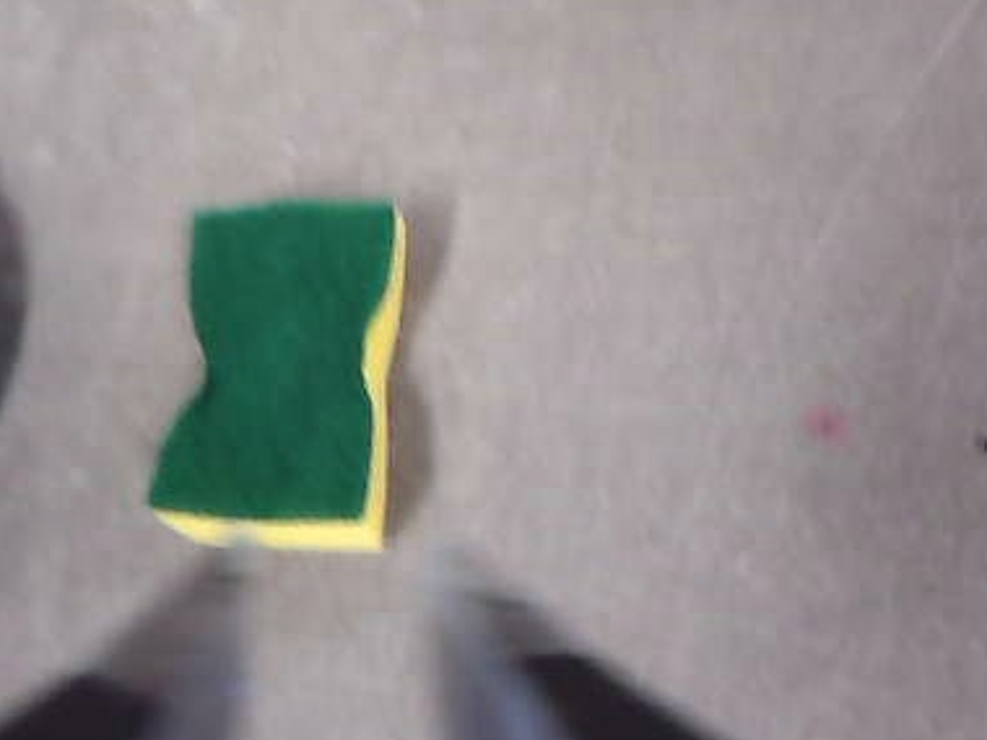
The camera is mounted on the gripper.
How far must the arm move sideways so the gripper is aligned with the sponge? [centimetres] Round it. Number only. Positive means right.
-2

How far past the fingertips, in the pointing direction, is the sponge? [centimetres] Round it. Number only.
18

